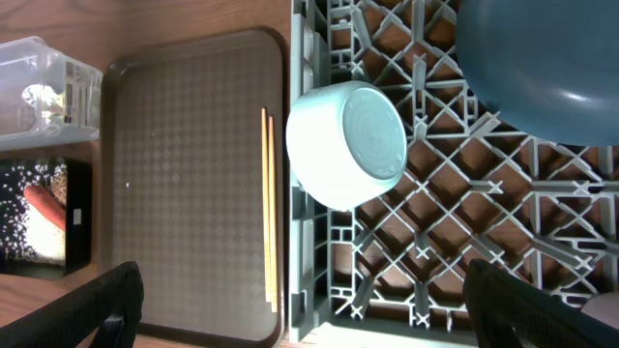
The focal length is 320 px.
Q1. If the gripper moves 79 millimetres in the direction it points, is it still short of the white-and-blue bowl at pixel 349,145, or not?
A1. yes

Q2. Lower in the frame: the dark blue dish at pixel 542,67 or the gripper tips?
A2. the gripper tips

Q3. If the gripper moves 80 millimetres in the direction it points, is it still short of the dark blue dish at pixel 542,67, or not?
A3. yes

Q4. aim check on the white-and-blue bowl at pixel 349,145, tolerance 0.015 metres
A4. no

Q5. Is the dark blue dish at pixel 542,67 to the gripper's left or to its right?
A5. right

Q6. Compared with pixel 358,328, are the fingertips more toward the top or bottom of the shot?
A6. top

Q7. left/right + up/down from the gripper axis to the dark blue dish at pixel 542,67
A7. 168 millimetres right and 47 millimetres up

